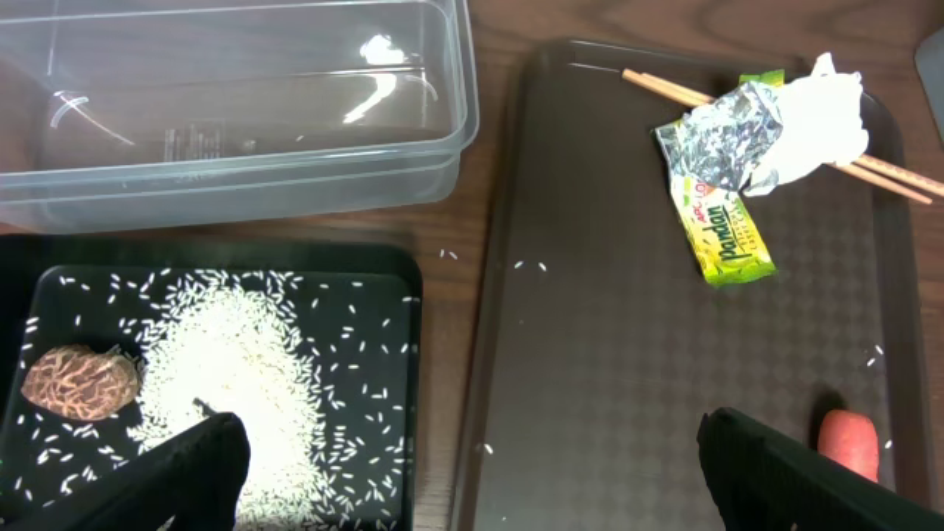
Prompt: After a pan to centre the brown serving tray at (620, 339) that stops halfway, on which side of centre does the brown serving tray at (620, 339) remain, left or right?
Response: right

Prompt: In a 1x2 grid whose cells are indexed by decreasing x, which cell contains the foil wrapper at (723, 221), column 0 or column 1?
Response: column 0

